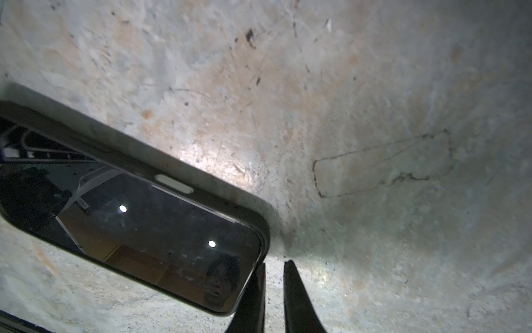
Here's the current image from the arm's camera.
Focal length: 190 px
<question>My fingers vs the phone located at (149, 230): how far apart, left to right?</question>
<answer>left 68 mm</answer>
